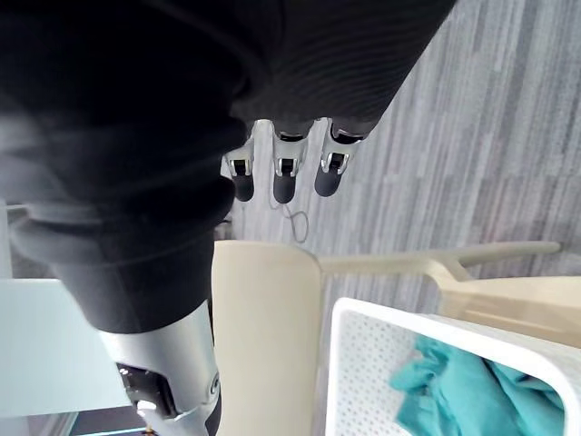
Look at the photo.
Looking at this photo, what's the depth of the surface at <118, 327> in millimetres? Depth: 60 mm.
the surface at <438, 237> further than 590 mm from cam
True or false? True.
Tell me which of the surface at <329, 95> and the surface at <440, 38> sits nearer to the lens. The surface at <329, 95> is nearer.
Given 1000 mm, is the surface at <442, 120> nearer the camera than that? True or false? True.
